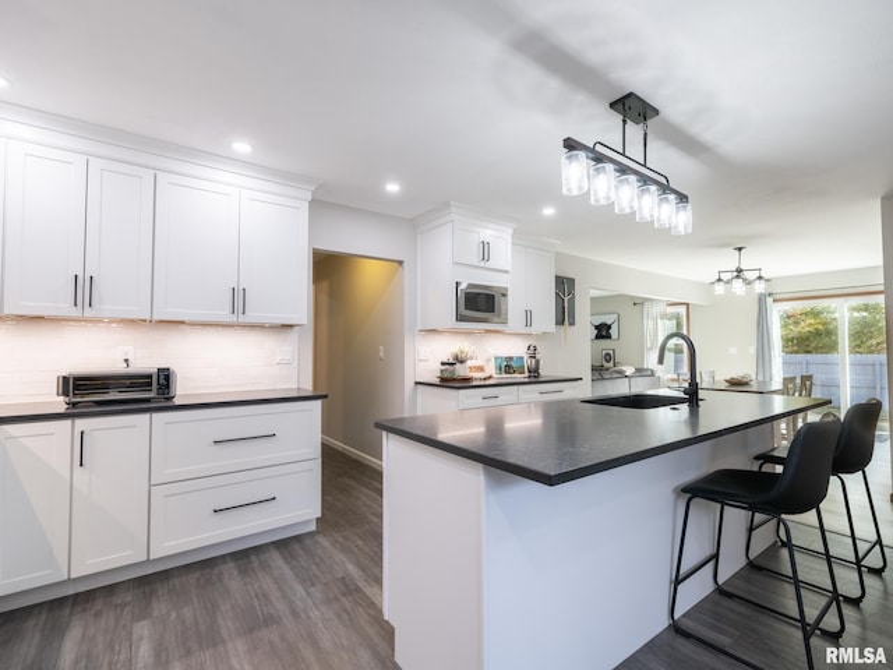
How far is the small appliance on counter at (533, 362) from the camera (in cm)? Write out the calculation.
Opposite edges: (532, 343), (533, 377)
Real span ≈ 37.2 cm
Span in the image = √((533 - 532)² + (377 - 343)²) = 34 px
Focal length ≈ 430 px
Depth = focal length × real span / span in the image = 430 × 37.2 / 34 = 470.5 cm
